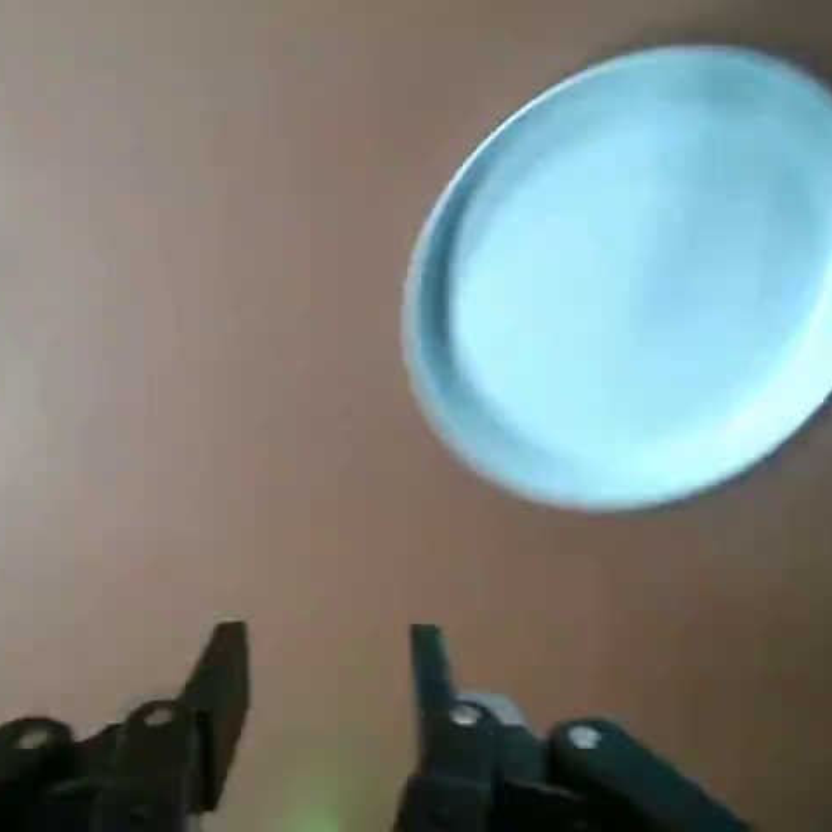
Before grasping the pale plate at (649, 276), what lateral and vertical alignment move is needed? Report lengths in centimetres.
Just 12.5 cm to the right and 9.9 cm up.
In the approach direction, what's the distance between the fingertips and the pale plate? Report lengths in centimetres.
13.6 cm in the pointing direction.
